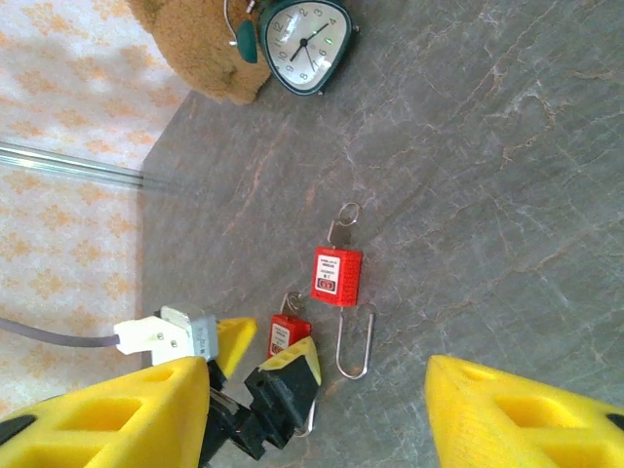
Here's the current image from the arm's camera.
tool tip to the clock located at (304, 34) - 0.324 m
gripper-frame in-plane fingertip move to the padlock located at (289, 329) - left 0.025 m and down 0.161 m
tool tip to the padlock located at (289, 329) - 0.262 m
